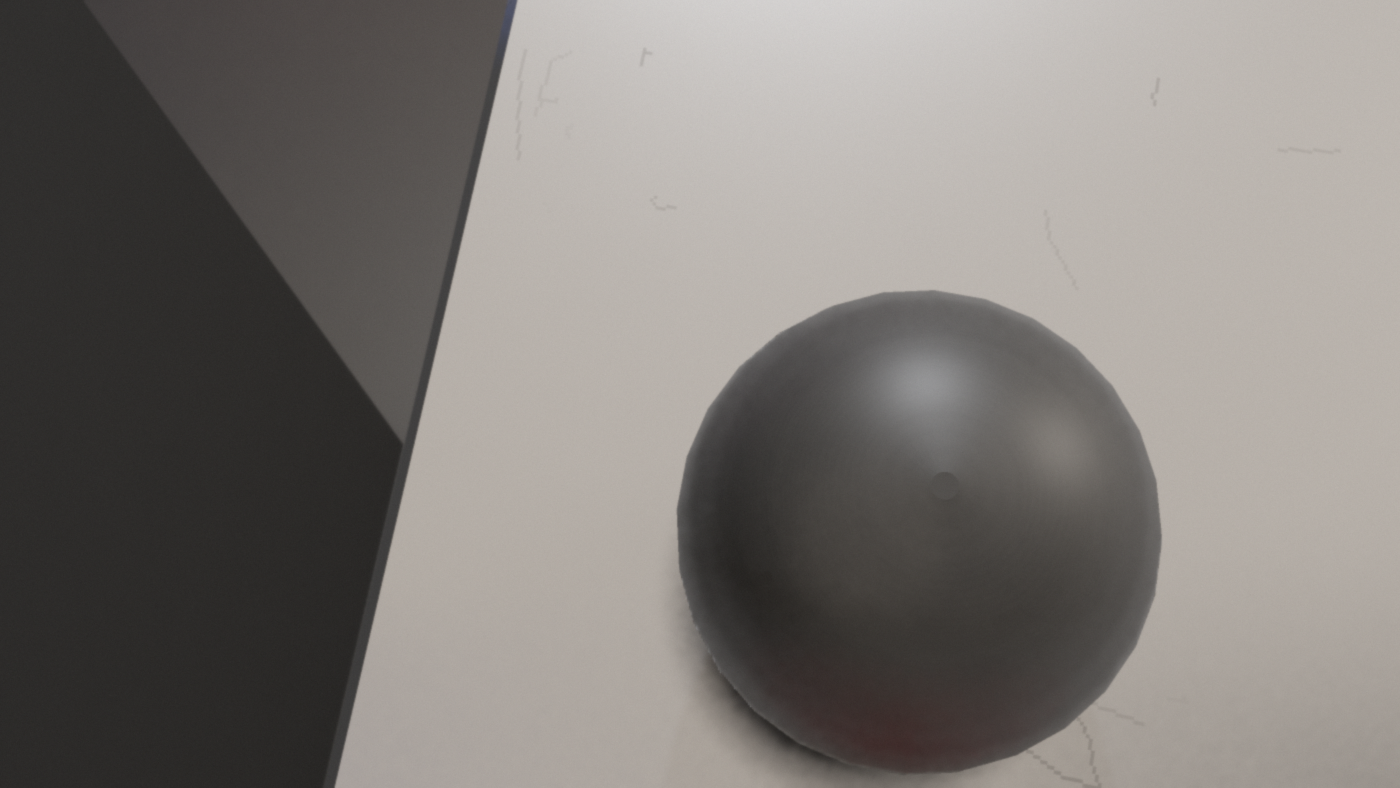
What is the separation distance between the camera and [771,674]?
251 mm

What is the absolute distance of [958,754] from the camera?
25.2 cm

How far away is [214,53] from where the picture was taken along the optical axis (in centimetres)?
132.9

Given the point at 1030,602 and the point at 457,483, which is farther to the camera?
the point at 457,483

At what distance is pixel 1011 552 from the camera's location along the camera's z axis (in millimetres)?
238

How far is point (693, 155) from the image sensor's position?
1.045ft

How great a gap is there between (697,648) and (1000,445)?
0.078 m

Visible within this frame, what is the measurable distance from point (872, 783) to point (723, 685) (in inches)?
1.06

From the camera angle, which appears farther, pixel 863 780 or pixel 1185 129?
pixel 1185 129

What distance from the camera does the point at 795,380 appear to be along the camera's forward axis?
0.824ft

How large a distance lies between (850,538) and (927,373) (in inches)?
0.92

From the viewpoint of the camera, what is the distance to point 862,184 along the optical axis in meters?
0.317

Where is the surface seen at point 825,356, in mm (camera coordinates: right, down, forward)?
(16, -5, 251)

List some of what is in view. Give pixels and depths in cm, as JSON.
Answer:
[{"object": "ball", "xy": [919, 532], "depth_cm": 23.7}]

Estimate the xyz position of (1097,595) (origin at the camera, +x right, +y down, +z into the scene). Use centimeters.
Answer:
(5.0, 2.5, 24.4)

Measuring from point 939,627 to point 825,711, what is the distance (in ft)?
0.069

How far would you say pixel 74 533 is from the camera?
2.271ft

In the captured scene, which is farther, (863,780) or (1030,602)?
(863,780)
